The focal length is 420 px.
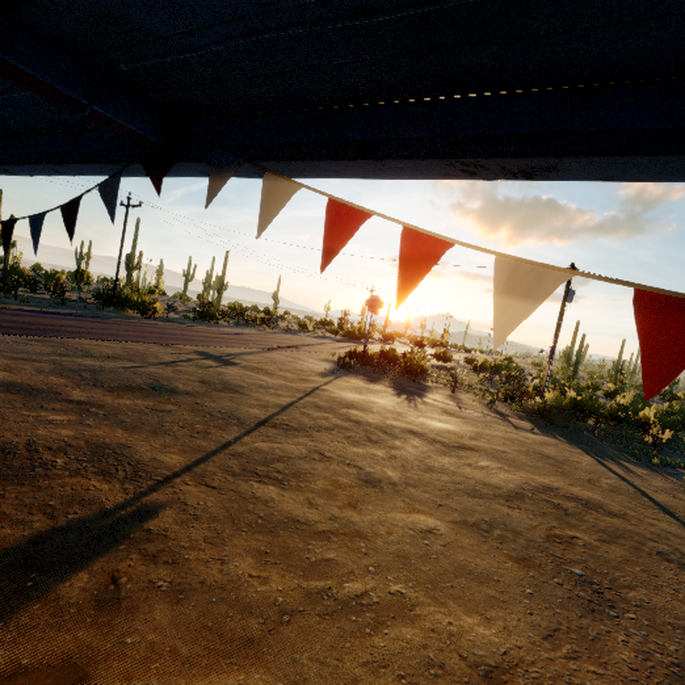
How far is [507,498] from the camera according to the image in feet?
29.7

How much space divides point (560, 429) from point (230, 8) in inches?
850

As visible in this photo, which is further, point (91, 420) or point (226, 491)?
point (91, 420)

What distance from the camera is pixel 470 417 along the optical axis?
1760 centimetres

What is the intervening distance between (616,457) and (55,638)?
18.0 metres

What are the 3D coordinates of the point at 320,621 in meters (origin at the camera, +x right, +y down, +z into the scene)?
(-0.22, 3.03, 4.43)

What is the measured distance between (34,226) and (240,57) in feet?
8.93

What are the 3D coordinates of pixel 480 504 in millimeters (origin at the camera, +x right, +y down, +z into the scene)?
(2875, 3367, 8406)

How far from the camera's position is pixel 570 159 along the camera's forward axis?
1.69 m

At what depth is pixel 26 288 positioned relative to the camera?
36037 mm

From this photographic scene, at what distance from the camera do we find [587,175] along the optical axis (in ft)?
5.86

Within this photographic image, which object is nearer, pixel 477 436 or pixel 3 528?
pixel 3 528

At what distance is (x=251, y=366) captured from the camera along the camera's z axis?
1880cm

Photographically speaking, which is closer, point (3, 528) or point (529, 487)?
point (3, 528)

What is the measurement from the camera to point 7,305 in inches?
914

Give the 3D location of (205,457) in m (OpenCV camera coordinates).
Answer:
(-2.67, 2.29, 8.27)

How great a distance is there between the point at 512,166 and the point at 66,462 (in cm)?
783

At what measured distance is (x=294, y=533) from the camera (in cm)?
612

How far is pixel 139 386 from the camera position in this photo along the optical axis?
12.1 metres

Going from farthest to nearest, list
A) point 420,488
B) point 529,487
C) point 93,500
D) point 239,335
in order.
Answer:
point 239,335 > point 529,487 > point 420,488 > point 93,500

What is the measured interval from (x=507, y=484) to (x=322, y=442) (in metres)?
4.60

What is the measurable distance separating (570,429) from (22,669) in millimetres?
21663

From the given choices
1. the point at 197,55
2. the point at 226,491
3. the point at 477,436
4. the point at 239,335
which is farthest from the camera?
the point at 239,335
